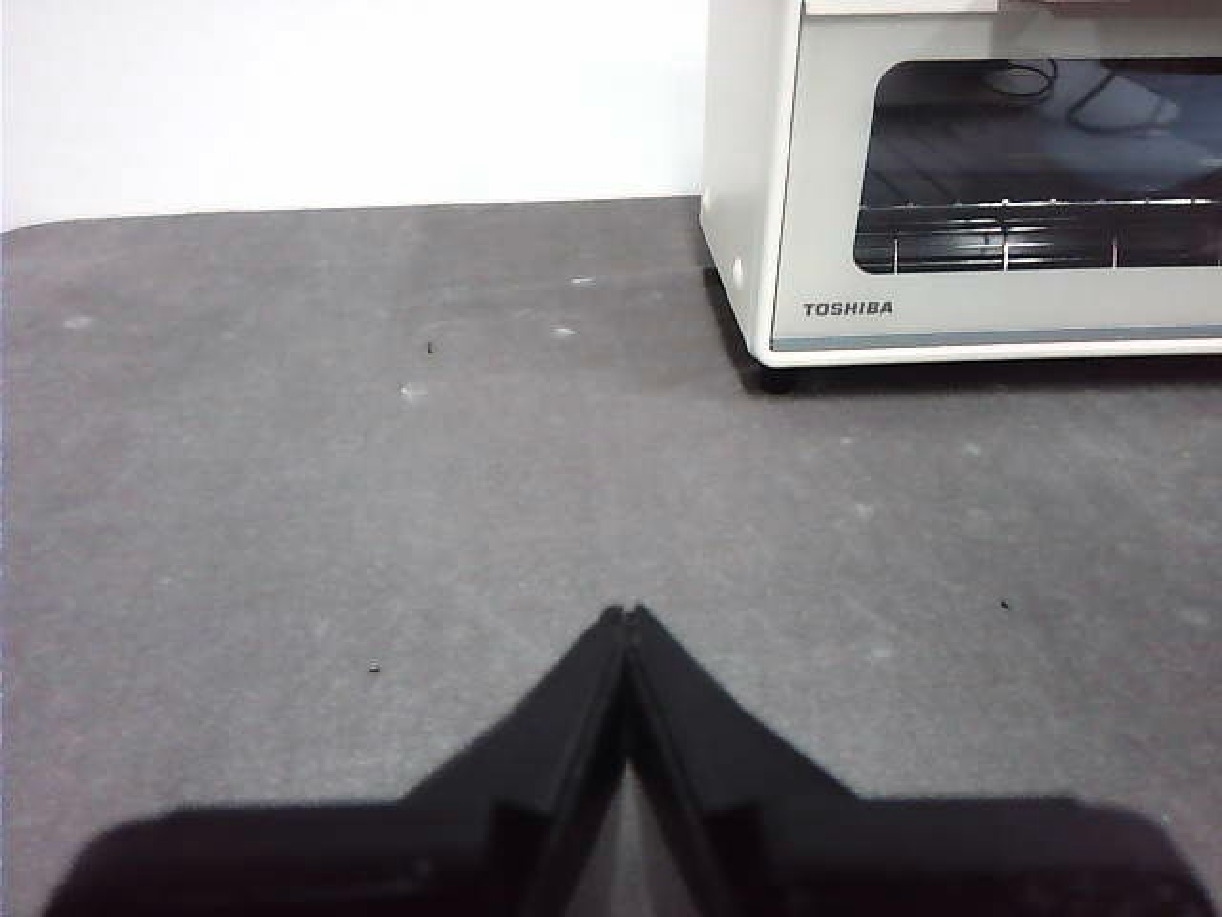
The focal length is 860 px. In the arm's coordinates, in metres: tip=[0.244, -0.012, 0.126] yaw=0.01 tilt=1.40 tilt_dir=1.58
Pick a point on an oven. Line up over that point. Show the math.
Oven: pixel (955, 316)
Going straight down, the gripper lands: below the image
Error right in the image ≈ 0.150 m
Error up in the image ≈ 0.286 m
Image right, in the arm's axes = (cos(yaw), sin(yaw)) = (cos(0.01), sin(0.01)) = (1.000, 0.010)
Image up, in the arm's axes = (-sin(yaw), cos(yaw)) = (-0.010, 1.000)
Move = error right × image right + error up × image up = 0.150 × (1.000, 0.010) + 0.286 × (-0.010, 1.000) = (0.147, 0.287) m
New position = tip + move = (0.244, -0.012) + (0.147, 0.287) = (0.391, 0.275) m
Length of the move = √(0.147² + 0.287²) = 0.322 m
Lined up already (within 0.02 m)? 0.322 ≥ 0.02, so no
